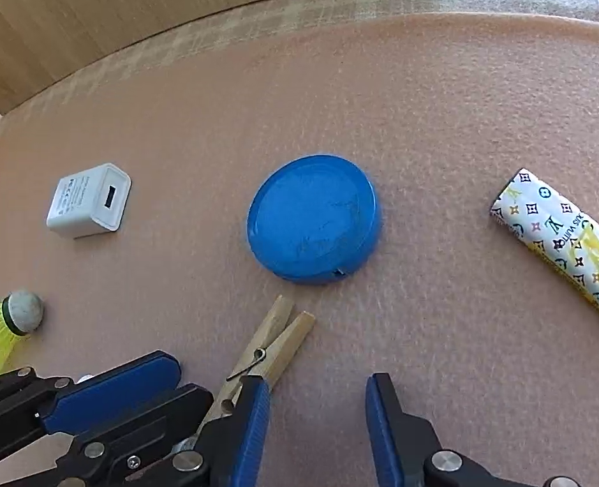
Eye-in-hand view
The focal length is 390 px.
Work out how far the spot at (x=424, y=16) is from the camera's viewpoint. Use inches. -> about 7.0 in
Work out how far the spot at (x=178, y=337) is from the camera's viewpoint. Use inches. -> about 6.3 in
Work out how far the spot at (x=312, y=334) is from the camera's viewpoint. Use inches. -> about 5.4 in
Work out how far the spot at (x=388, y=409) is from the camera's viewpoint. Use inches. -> about 3.8 in
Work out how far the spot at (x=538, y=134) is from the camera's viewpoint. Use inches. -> about 5.2 in
